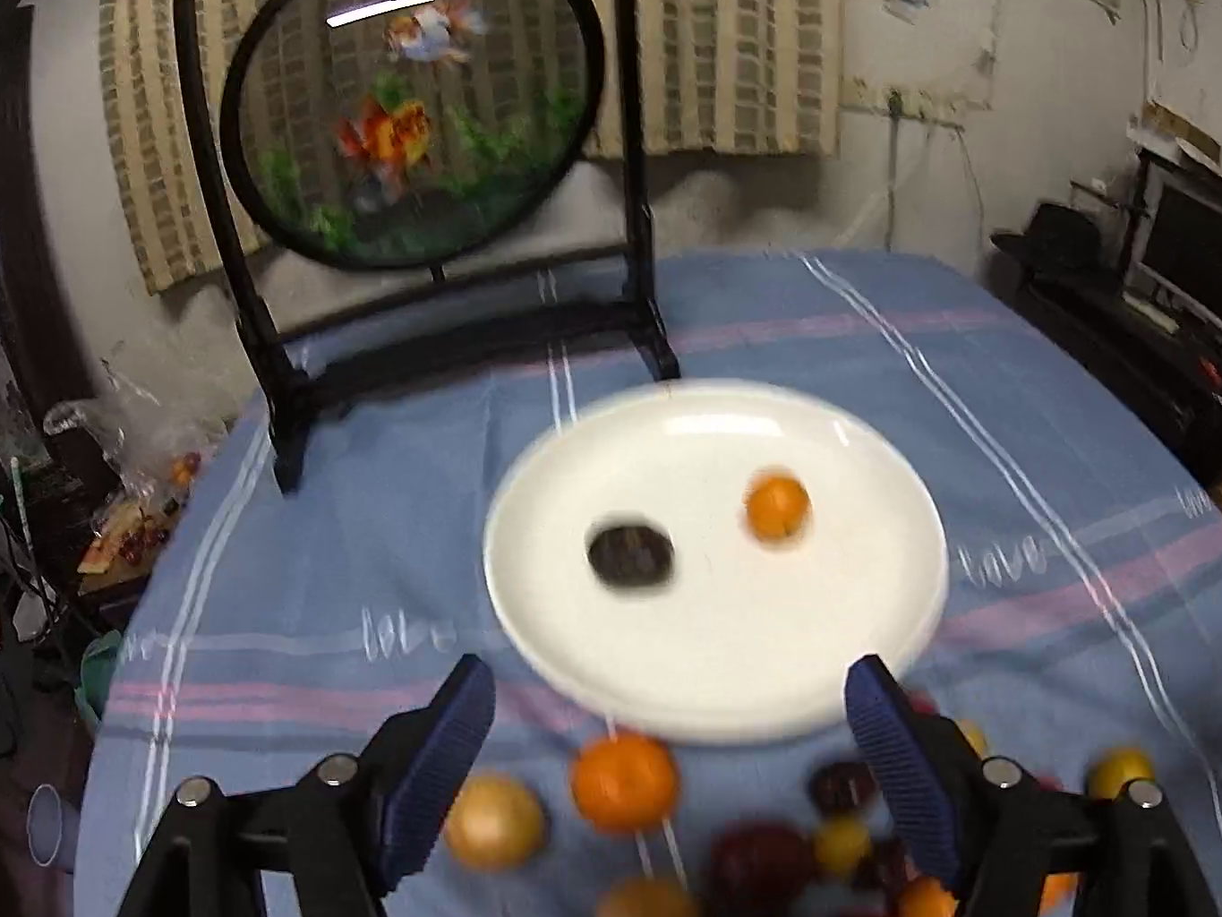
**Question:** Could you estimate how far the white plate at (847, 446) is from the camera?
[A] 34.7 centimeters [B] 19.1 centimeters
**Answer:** A

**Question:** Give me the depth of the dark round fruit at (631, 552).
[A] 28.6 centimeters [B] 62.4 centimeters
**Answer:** A

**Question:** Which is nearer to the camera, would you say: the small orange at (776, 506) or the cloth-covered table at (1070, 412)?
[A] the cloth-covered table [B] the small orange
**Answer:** B

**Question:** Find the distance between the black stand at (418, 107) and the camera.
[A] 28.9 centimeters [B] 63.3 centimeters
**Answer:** A

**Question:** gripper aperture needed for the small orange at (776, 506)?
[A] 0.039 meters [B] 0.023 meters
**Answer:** A

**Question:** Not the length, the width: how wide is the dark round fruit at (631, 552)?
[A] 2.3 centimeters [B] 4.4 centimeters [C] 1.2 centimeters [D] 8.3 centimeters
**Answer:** B

